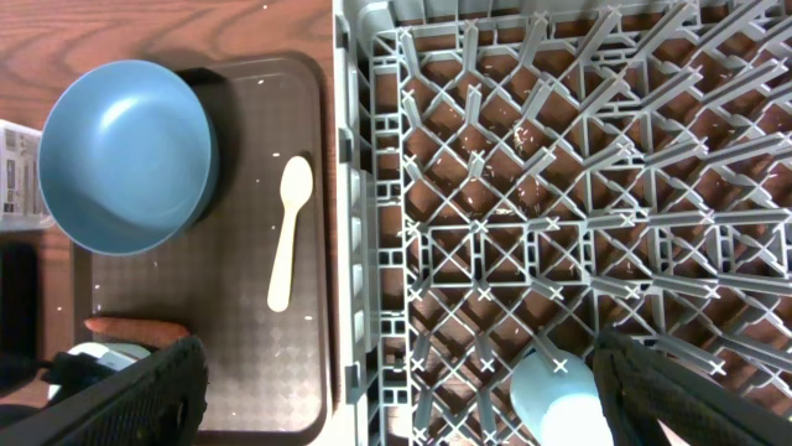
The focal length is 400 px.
To close up the packing gap between the gripper and the carrot, which direction should the carrot be pushed, as seen from the camera, left or right? -> right
Gripper shoves the carrot sideways, camera view: which way does it go, left or right? -> left
